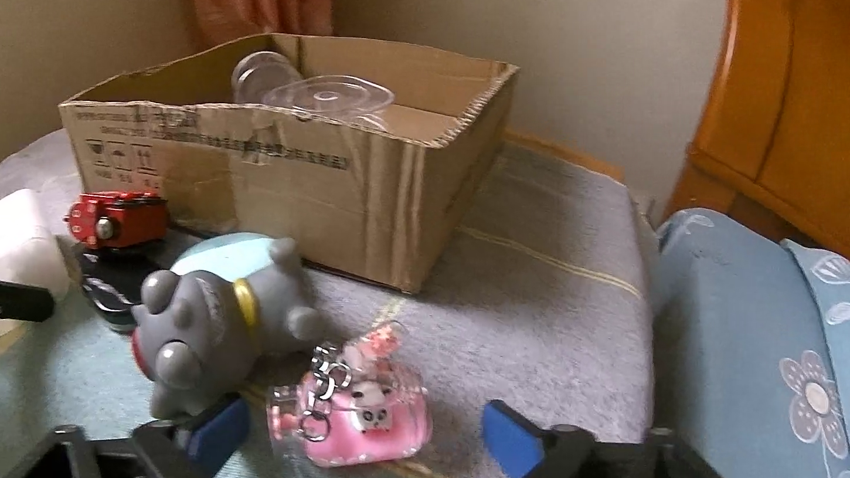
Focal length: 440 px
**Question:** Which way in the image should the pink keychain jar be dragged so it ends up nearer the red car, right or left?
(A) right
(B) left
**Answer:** (B) left

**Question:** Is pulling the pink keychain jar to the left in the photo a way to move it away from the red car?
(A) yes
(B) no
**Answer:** (B) no

